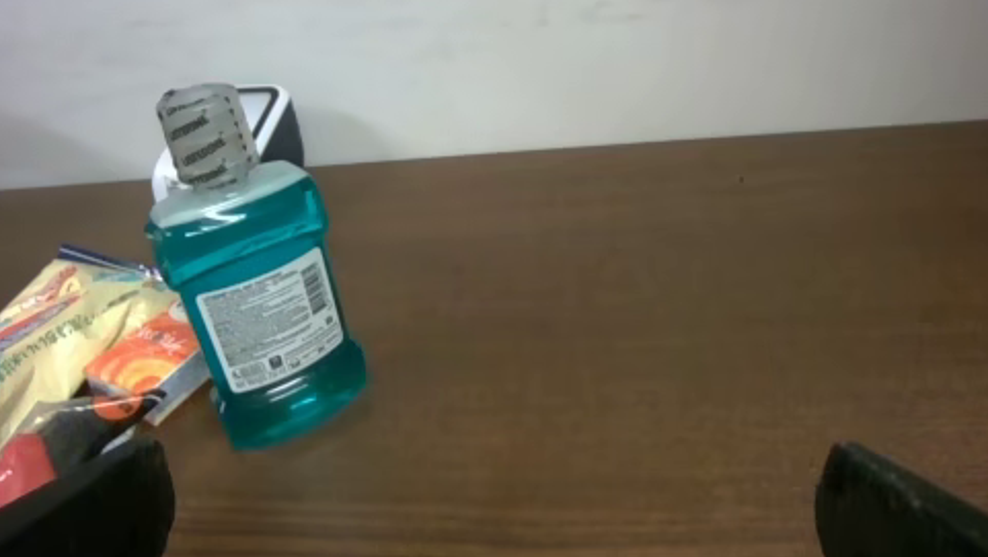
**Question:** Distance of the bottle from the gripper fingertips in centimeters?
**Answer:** My estimate: 21.6 cm.

